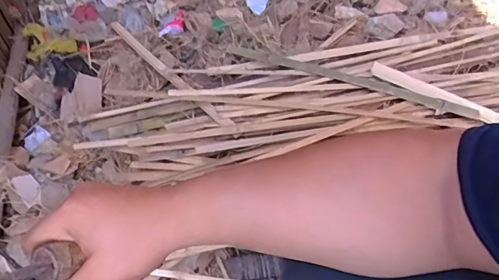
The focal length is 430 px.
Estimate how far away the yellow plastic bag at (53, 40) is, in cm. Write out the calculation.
Endpoints: (29, 50), (78, 50)
True size: about 13.2 cm
Size in the image = 78 - 29 = 49 px
Distance from the camera = focal length * true size / size in the image = 430 * 13.2 / 49 = 115.8 cm
